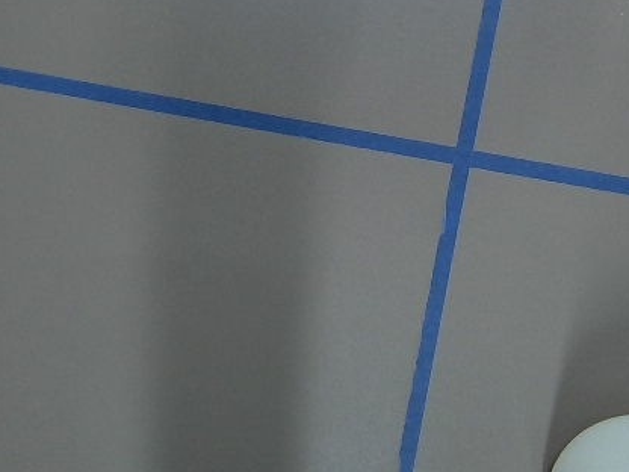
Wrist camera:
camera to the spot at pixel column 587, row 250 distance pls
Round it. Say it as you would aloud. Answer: Forty centimetres
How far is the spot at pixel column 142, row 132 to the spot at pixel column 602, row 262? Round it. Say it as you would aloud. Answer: Twenty-eight centimetres
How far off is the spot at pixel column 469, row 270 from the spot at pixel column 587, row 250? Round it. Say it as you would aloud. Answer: Seven centimetres
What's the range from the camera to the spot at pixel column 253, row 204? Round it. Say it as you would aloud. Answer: Forty-two centimetres
